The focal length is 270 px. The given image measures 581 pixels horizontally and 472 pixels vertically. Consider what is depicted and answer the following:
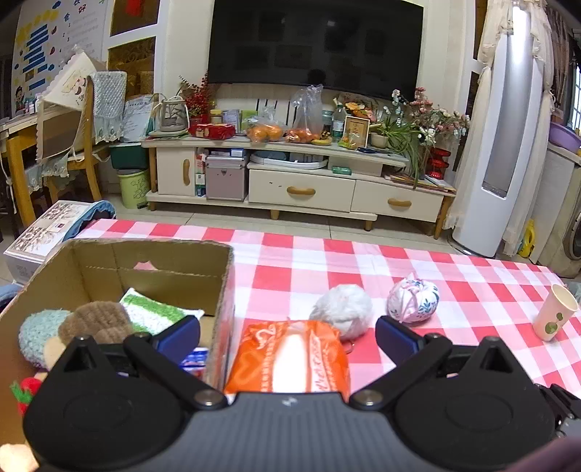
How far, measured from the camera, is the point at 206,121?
4.235 ft

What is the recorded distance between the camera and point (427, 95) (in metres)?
1.20

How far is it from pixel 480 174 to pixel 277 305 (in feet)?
4.40

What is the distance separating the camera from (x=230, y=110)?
1210 millimetres

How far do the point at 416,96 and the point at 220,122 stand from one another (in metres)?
1.06

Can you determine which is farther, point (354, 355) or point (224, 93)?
point (224, 93)

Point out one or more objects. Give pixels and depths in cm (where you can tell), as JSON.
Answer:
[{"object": "TV cabinet", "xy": [298, 182], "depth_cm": 123.7}, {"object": "cardboard box", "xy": [153, 254], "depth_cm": 24.9}, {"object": "white fluffy ball", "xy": [343, 309], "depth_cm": 26.5}, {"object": "paper cup", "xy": [554, 312]}, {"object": "green striped cloth", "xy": [156, 312], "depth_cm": 22.9}, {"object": "orange tissue pack", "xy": [287, 359], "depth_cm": 17.6}]

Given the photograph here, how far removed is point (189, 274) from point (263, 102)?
1.33 meters

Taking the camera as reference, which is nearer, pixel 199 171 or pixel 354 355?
pixel 354 355

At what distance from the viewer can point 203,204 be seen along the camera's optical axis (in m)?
1.45

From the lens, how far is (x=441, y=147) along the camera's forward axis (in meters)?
1.31

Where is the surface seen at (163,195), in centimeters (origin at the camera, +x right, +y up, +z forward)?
(-67.0, 31.2, 131.4)

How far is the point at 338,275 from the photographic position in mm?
383

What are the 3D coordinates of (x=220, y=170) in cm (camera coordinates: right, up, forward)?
(-32.4, 39.7, 121.5)

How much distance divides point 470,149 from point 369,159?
0.57 metres

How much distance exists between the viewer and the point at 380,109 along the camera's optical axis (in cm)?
126.8

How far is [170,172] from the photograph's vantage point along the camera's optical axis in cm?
126.0

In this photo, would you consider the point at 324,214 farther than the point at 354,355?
Yes
